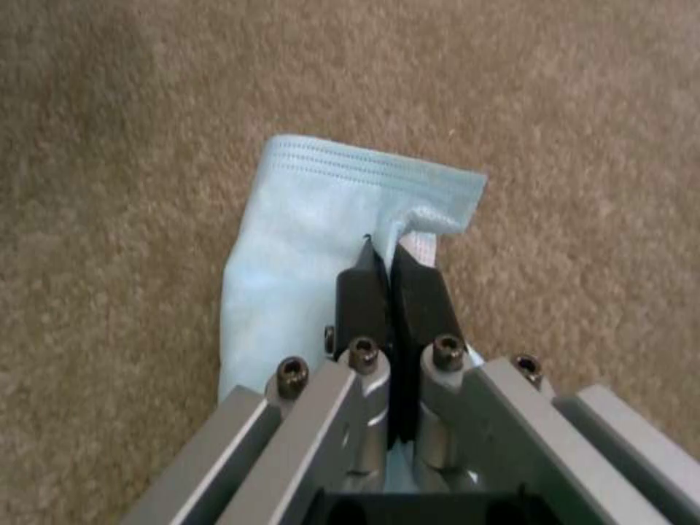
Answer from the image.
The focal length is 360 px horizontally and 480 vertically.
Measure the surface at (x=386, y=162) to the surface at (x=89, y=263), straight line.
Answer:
11.4 centimetres
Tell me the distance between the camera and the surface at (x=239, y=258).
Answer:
13.2 centimetres
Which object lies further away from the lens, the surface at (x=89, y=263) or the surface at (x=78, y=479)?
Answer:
The surface at (x=89, y=263)
